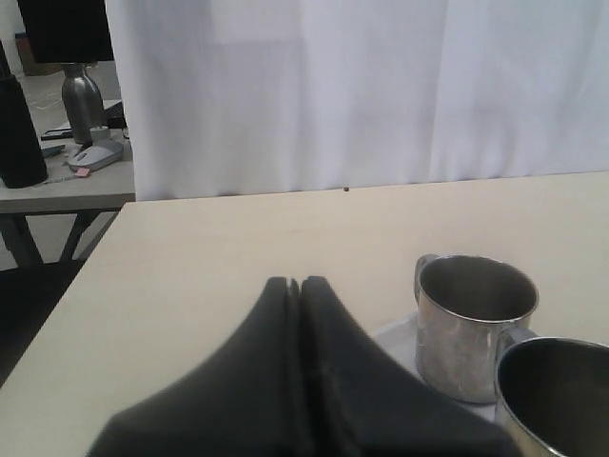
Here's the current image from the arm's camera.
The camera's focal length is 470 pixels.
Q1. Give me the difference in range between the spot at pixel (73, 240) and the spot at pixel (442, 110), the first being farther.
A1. 410 millimeters

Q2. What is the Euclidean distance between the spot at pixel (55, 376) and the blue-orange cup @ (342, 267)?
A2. No blue-orange cup in this image

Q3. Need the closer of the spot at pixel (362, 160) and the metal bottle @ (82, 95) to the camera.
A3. The spot at pixel (362, 160)

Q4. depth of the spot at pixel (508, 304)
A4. 357 millimeters

